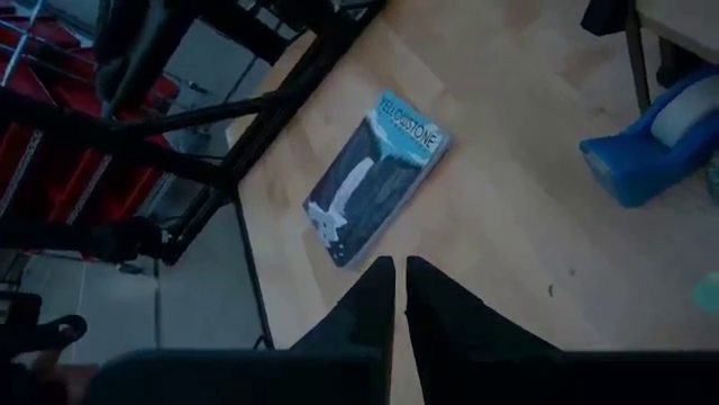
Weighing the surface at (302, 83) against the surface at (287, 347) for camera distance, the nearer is the surface at (287, 347).
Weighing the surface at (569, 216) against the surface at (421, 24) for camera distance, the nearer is the surface at (569, 216).
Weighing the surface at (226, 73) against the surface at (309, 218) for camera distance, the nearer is the surface at (309, 218).
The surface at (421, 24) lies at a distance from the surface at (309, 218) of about 32.7 cm.
